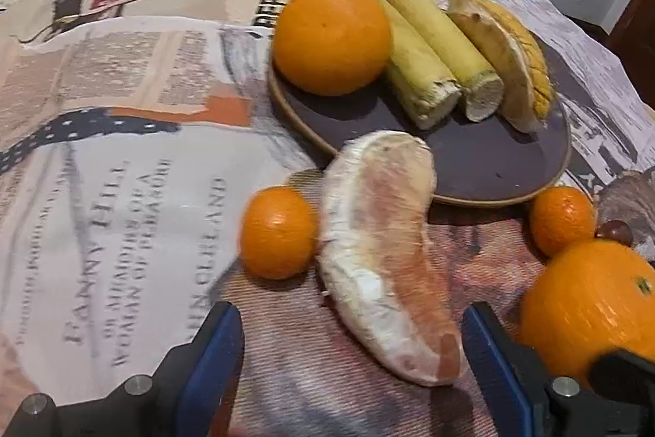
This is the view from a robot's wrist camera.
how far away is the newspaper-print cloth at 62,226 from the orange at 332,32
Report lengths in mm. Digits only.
152
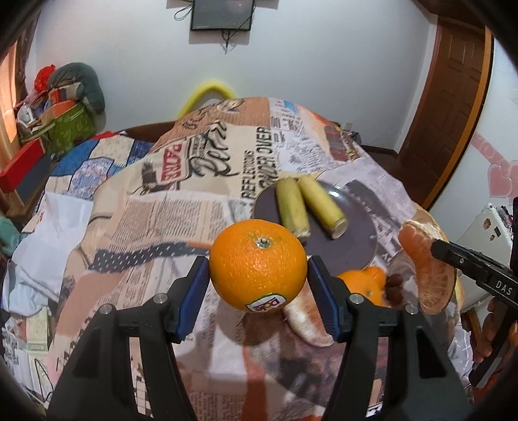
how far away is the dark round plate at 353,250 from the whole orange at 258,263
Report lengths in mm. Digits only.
213
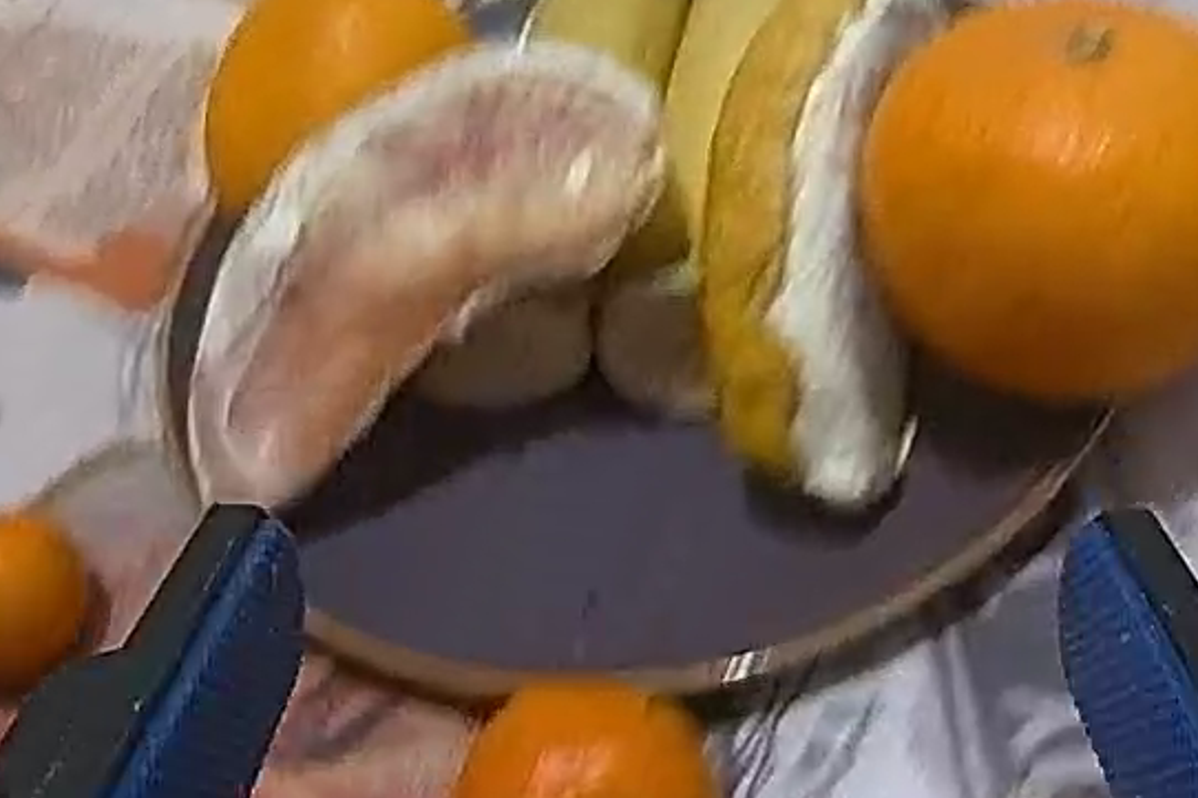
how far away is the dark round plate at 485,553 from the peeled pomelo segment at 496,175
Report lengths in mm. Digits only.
65
